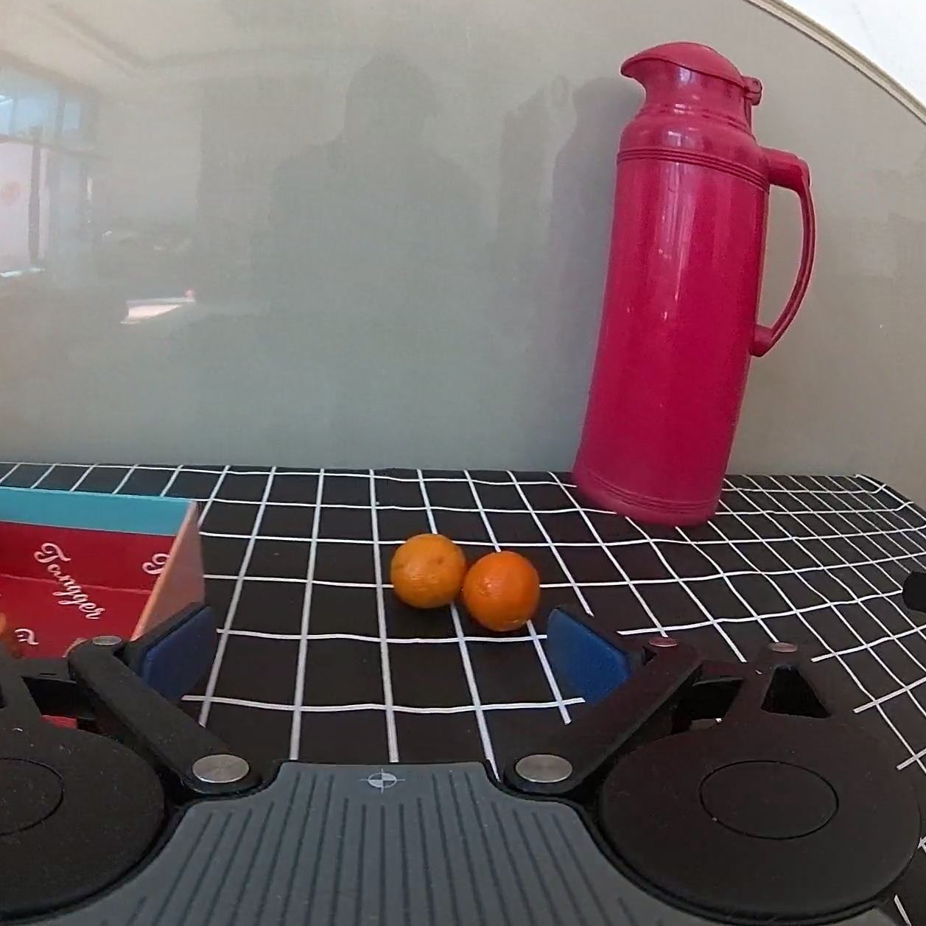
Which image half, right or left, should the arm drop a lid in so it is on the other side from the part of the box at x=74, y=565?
right
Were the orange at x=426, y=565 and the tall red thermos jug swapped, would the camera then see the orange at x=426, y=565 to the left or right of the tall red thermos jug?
right
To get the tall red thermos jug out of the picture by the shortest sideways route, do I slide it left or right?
right
